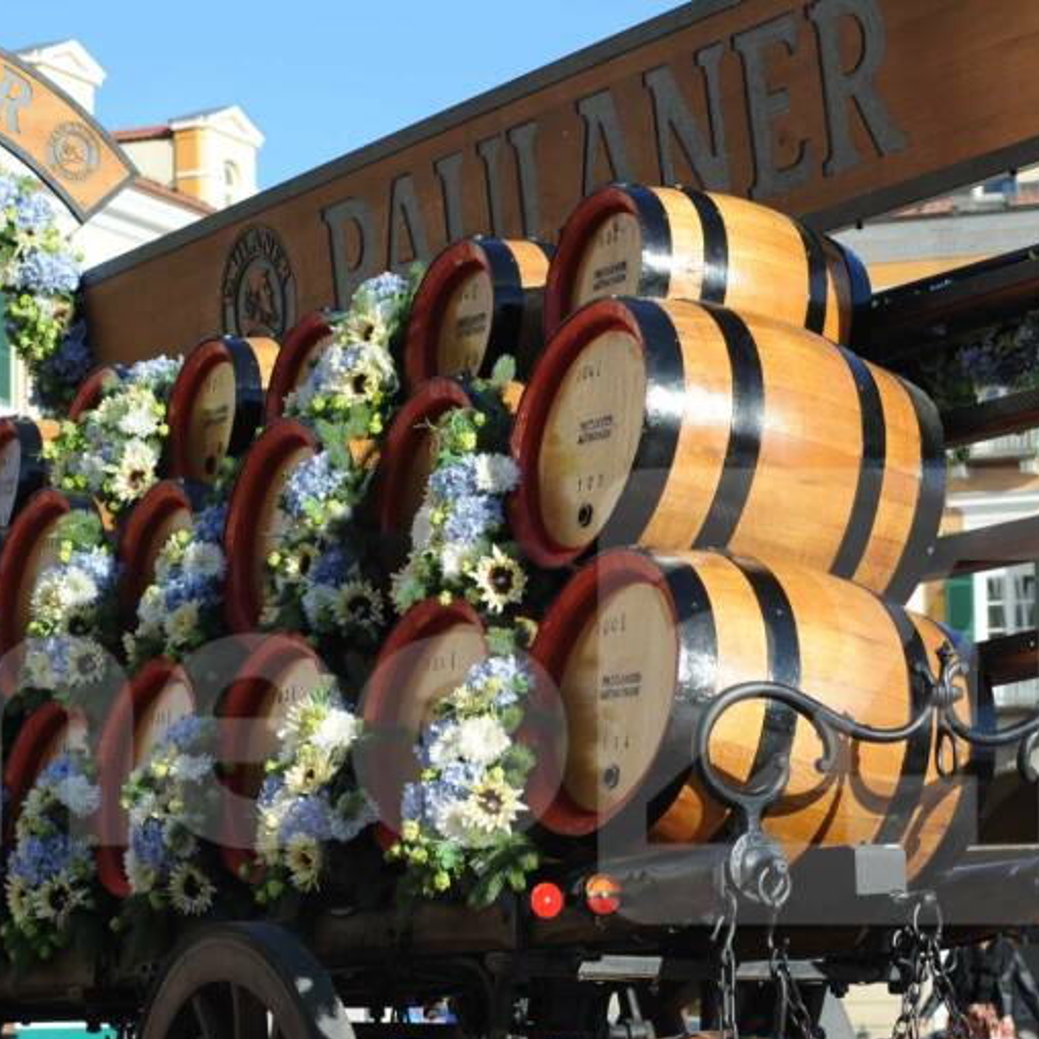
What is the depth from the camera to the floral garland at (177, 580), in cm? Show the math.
Edge pixels: (220, 497), (165, 657)
Physical size across the line of sight ≈ 38.1 cm
Size in pixels = √((220 - 165)² + (657 - 497)²) = 169 px
Focal length ≈ 3270 px
Distance from the camera = focal length · physical size / size in pixels = 3270 · 38.1 / 169 = 737.2 cm
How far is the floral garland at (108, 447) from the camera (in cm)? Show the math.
Edge pixels: (147, 360), (114, 519)
Physical size across the line of sight ≈ 38.8 cm
Size in pixels = √((147 - 114)² + (519 - 360)²) = 162 px
Distance from the camera = focal length · physical size / size in pixels = 3270 · 38.8 / 162 = 783.2 cm
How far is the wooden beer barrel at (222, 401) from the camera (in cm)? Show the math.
Edge pixels: (232, 336), (198, 483)
Physical size across the line of sight ≈ 36.1 cm
Size in pixels = √((232 - 198)² + (483 - 336)²) = 151 px
Distance from the camera = focal length · physical size / size in pixels = 3270 · 36.1 / 151 = 781.8 cm
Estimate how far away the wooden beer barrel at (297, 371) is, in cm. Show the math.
Edge pixels: (329, 312), (267, 416)
Physical size across the line of sight ≈ 27.4 cm
Size in pixels = √((329 - 267)² + (416 - 312)²) = 121 px
Distance from the camera = focal length · physical size / size in pixels = 3270 · 27.4 / 121 = 740.5 cm
